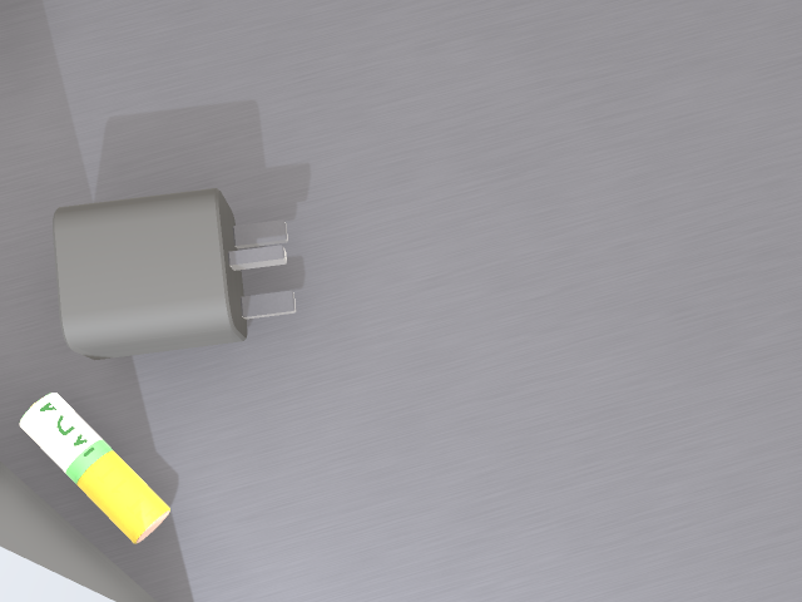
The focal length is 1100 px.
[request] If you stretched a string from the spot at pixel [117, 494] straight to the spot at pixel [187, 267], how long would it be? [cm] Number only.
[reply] 7.1
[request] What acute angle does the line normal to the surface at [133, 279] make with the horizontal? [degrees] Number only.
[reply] 90
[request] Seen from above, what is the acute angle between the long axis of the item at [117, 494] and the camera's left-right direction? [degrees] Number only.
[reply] 44
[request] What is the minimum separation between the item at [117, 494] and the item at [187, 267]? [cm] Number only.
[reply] 1.5
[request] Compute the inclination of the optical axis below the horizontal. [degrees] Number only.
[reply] 80
